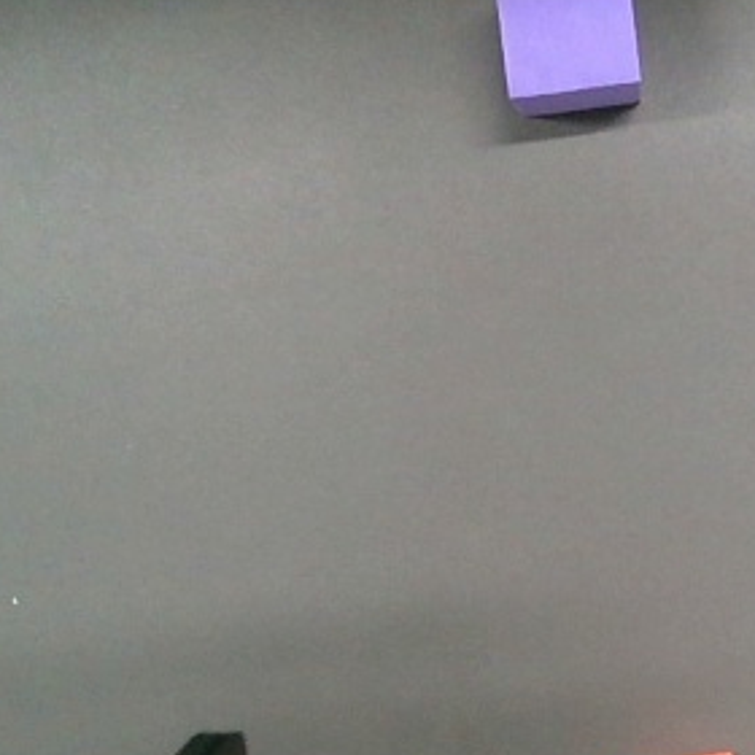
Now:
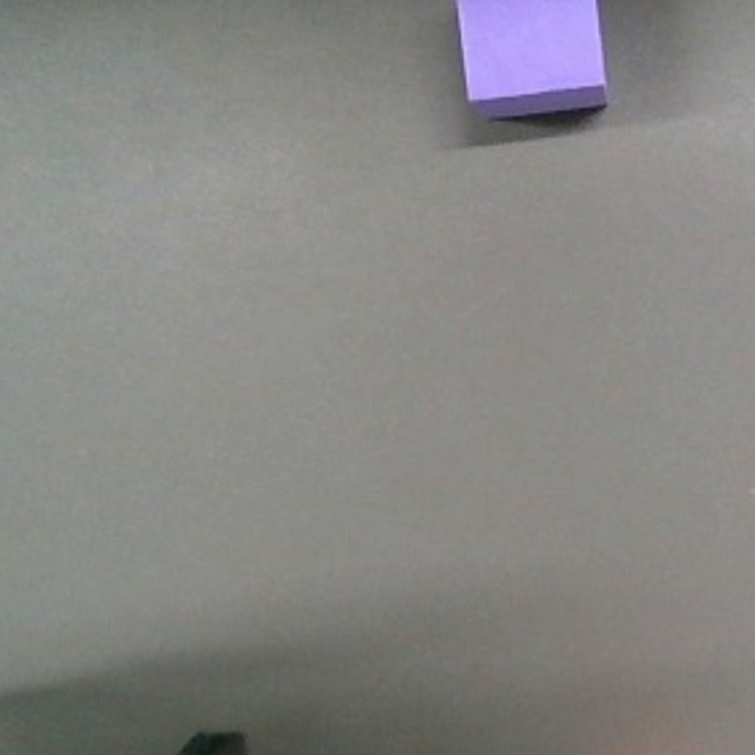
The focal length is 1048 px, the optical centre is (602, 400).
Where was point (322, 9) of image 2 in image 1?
[361, 12]
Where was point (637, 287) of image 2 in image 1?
[671, 279]
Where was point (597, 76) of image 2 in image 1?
[633, 74]
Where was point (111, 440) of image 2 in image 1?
[158, 435]
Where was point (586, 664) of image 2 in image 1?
[624, 648]
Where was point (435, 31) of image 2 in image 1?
[472, 31]
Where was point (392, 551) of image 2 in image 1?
[433, 540]
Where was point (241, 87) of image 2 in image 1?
[283, 88]
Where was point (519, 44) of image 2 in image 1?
[558, 44]
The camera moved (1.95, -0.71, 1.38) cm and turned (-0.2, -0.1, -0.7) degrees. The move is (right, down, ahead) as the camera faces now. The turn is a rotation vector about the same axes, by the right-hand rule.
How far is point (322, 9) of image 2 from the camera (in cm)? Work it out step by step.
In image 1: (361, 12)
Lens distortion: small
With the camera's turn undone = (361, 12) rotated by (0.2, 0.1, 0.7) degrees = (367, 5)
Parallax in x = 367 − 322 = 45 px
Pixels from centre = 367 − 602 = -235 px
Depth = (focal length × move right − pixels from centre × move ahead) ÷ parallax = (1048 × 1.95 − (-235) × 1.38) ÷ 45 = (2043.6 − (-324.3)) ÷ 45 = 2367.9 ÷ 45 = 52.6 cm
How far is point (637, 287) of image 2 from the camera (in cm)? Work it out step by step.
In image 1: (671, 279)
Lens distortion: small
With the camera's turn undone = (671, 279) rotated by (0.2, 0.1, 0.7) degrees = (674, 276)
Parallax in x = 674 − 637 = 37 px
Pixels from centre = 674 − 602 = 72 px
Depth = (focal length × move right − pixels from centre × move ahead) ÷ parallax = (1048 × 1.95 − 72 × 1.38) ÷ 37 = (2043.6 − 99.36) ÷ 37 = 1944.24 ÷ 37 = 52.5 cm
